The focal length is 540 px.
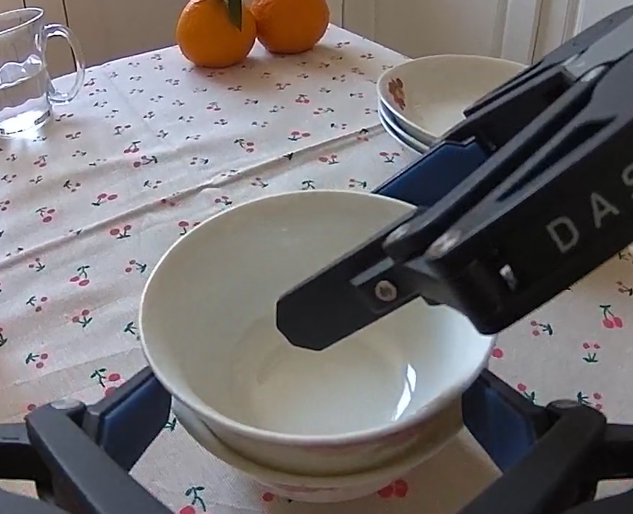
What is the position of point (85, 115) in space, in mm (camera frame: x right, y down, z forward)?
(-205, -125, 437)

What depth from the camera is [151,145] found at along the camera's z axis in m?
0.391

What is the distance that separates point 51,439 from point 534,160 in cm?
9.9

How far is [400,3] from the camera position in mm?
1233

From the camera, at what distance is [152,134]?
0.406 metres

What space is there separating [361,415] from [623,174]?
10.6 cm

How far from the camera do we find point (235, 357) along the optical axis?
175 mm

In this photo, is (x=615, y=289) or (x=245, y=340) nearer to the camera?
(x=245, y=340)

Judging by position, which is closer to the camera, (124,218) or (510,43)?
(124,218)

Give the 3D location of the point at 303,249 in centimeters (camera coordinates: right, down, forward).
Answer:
(-0.5, -0.3, 19.5)

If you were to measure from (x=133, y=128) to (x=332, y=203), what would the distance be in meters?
0.283

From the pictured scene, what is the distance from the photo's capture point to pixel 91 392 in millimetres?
226

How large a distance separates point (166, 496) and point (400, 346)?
10.8 cm

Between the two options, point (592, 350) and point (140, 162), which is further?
point (140, 162)

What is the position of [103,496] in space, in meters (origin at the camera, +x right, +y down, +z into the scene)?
(-0.030, 0.034, 0.066)

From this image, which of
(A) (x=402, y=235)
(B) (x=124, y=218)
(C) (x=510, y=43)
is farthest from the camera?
(C) (x=510, y=43)

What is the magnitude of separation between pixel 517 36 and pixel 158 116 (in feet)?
2.786

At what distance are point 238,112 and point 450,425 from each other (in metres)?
0.355

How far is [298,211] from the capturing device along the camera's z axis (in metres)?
0.193

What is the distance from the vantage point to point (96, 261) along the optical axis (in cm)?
29.3

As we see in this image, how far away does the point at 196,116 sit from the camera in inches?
16.85

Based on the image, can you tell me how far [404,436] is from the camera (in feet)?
0.400

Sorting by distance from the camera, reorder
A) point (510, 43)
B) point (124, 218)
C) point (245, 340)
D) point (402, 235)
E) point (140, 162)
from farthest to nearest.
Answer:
1. point (510, 43)
2. point (140, 162)
3. point (124, 218)
4. point (245, 340)
5. point (402, 235)
